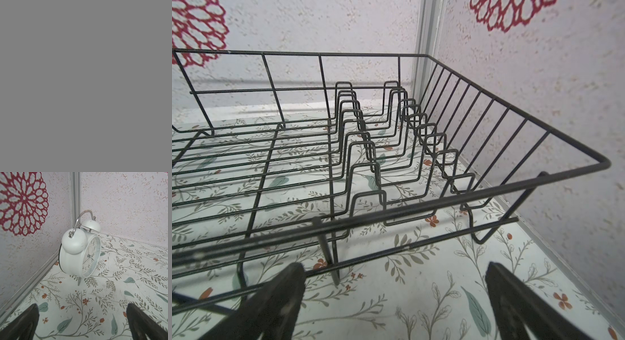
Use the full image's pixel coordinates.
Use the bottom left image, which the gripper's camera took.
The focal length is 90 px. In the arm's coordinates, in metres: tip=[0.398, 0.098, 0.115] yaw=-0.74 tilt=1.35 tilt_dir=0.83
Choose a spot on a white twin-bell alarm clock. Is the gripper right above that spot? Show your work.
White twin-bell alarm clock: pixel (78, 254)
Going straight down, the gripper lands at: (85, 336)
Error right in the picture ≈ -0.013 m
Error up in the picture ≈ 0.096 m
Picture right, in the arm's axes = (cos(yaw), sin(yaw)) = (cos(-0.74), sin(-0.74)) = (0.738, -0.674)
Picture up, in the arm's axes = (-sin(yaw), cos(yaw)) = (0.674, 0.738)
Move = error right × picture right + error up × picture up = -0.013 × (0.738, -0.674) + 0.096 × (0.674, 0.738) = (0.055, 0.080) m
New position = tip + move = (0.398, 0.098) + (0.055, 0.080) = (0.453, 0.178) m
Length of the move = √(0.055² + 0.080²) = 0.097 m
Lined up (within 0.02 m)? 0.097 ≥ 0.02, so no
